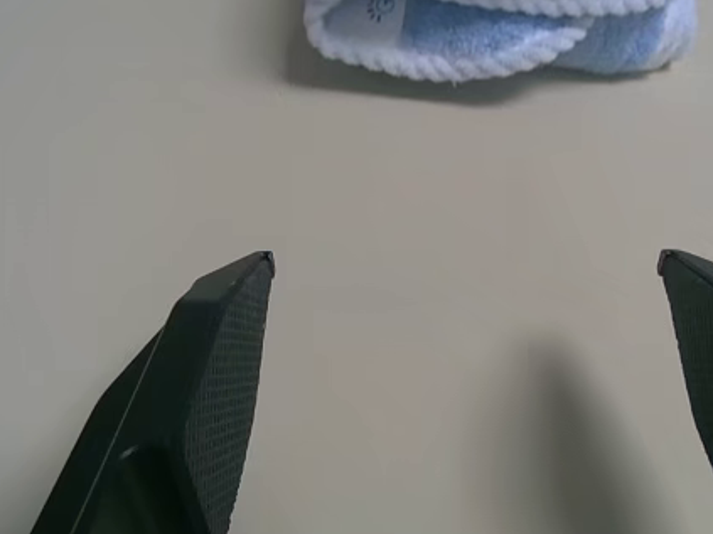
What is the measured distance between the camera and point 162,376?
0.091 metres

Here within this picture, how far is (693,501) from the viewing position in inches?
5.21

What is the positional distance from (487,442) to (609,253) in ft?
0.222

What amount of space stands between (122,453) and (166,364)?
15 mm

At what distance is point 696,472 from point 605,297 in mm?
48

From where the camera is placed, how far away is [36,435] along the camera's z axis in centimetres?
14.9

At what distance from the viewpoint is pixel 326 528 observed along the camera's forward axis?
12.9 centimetres

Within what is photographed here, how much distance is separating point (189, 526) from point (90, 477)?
16mm

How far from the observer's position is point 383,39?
0.207 m

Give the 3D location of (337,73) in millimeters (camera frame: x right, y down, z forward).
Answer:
(-7, -71, 240)

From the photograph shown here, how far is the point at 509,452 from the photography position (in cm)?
14.0

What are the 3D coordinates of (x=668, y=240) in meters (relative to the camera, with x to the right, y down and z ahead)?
(0.088, -0.007, 0.180)

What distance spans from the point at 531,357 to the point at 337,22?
125 millimetres

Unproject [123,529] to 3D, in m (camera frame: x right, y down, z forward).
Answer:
(-0.026, 0.030, 0.079)

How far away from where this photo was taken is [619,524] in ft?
0.427

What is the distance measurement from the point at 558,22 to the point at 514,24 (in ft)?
0.049

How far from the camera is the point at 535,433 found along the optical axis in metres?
0.143

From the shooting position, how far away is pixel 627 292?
16.8 cm
